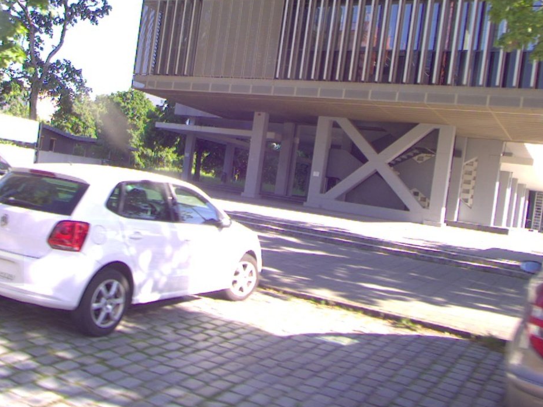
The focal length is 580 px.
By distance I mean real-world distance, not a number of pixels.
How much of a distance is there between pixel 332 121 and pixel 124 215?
80.4 ft

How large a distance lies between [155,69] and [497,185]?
57.3 feet

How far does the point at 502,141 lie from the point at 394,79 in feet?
31.1

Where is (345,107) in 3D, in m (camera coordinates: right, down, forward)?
(3.13, -3.96, 24.74)

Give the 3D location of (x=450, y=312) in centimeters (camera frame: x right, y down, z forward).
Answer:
(239, 140, 795)

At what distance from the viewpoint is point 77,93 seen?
3036 centimetres

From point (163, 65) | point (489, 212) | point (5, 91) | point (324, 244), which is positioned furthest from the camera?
point (5, 91)

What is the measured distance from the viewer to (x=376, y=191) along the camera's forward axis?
27954 mm

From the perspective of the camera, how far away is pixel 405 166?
30.9 m

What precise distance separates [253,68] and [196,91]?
3.06 m

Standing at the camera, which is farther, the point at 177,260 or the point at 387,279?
the point at 387,279

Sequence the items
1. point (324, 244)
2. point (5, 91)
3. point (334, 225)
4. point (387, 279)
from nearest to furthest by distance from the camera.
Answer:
point (387, 279) → point (324, 244) → point (334, 225) → point (5, 91)

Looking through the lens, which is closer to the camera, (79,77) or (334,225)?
(334,225)

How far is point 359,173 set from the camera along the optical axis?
27.8m

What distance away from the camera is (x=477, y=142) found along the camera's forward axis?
29.4 metres

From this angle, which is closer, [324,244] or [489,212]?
[324,244]

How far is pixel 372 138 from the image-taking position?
104 ft

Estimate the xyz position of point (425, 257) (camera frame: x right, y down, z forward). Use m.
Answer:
(3.49, 1.17, 13.44)

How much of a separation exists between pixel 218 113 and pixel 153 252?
28373 mm

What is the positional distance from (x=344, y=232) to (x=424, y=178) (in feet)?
53.1

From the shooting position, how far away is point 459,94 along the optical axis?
20958 millimetres

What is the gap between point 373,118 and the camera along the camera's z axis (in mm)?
26959

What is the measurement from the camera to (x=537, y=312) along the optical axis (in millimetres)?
3638
